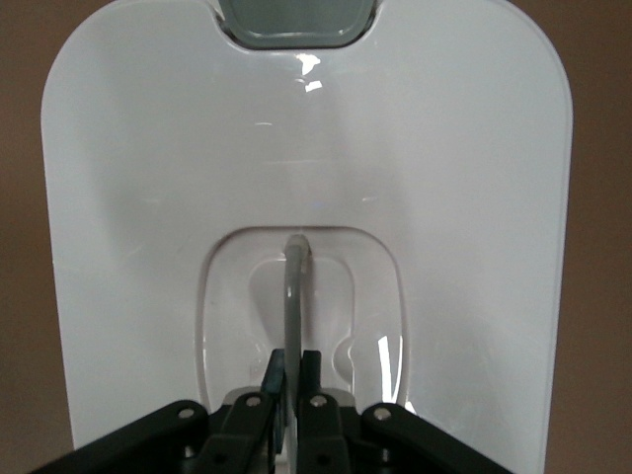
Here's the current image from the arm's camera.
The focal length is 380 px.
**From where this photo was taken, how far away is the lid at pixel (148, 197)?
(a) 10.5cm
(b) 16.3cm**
(b) 16.3cm

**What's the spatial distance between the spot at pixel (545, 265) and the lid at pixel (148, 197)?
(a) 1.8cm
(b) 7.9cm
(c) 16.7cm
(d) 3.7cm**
(c) 16.7cm

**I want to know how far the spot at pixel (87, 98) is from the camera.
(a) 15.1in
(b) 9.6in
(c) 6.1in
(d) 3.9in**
(c) 6.1in

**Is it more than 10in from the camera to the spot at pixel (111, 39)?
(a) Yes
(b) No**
(b) No

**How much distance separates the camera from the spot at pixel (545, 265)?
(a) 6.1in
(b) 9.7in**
(a) 6.1in

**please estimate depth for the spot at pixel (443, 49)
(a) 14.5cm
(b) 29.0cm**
(a) 14.5cm

